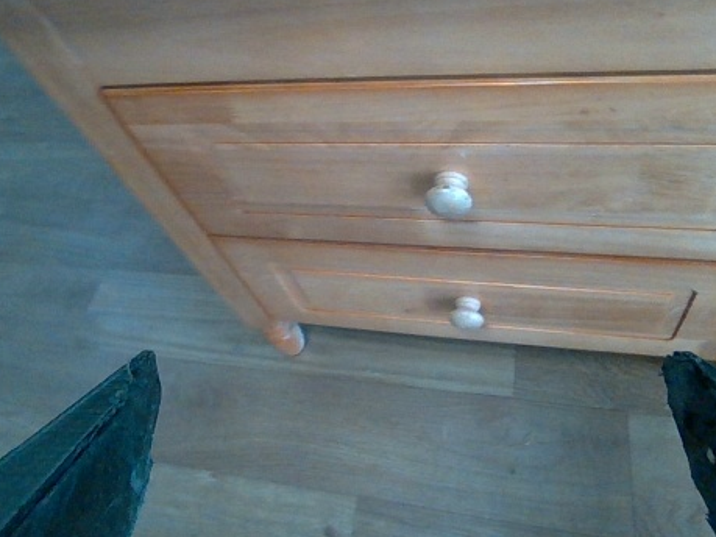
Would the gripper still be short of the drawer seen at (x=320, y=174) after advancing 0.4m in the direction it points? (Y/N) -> N.
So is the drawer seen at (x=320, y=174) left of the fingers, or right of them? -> Left, no doubt.
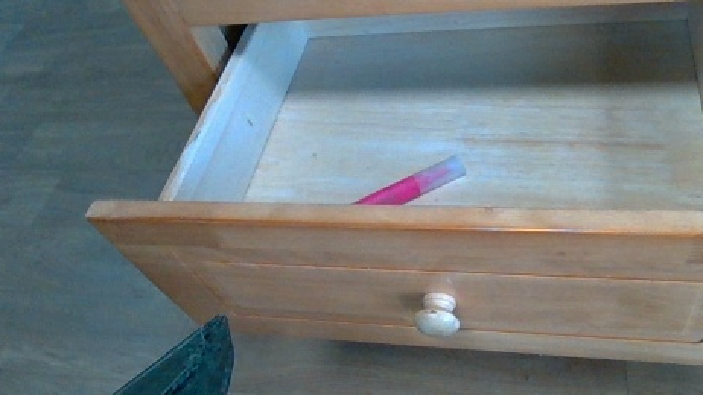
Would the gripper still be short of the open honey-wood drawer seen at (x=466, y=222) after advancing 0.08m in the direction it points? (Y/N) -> Y.
